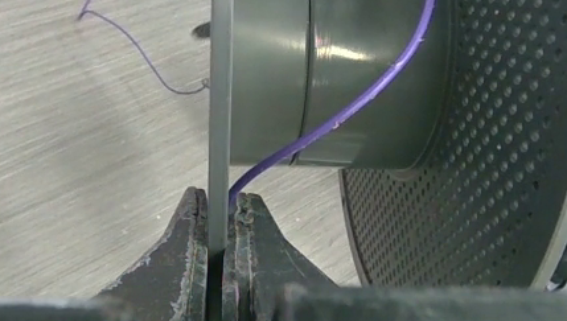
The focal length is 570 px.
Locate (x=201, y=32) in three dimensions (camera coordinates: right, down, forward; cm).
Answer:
(-9.0, -14.0, 61.3)

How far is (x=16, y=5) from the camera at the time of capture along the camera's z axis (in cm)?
52.4

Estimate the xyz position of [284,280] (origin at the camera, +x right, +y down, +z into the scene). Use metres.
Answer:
(0.000, 0.018, 0.086)

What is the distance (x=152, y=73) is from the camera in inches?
22.38

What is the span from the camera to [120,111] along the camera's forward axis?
0.538 metres

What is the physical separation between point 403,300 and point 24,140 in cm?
50.8

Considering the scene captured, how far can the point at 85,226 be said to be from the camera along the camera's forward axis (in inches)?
19.13

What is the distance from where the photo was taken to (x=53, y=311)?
0.033 metres

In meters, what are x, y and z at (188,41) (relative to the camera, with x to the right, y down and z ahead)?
(-0.103, -0.128, 0.603)

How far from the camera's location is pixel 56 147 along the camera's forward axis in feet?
1.630

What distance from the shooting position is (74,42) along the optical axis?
540 mm

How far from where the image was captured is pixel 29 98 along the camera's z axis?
50.0cm

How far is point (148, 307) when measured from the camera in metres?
0.074
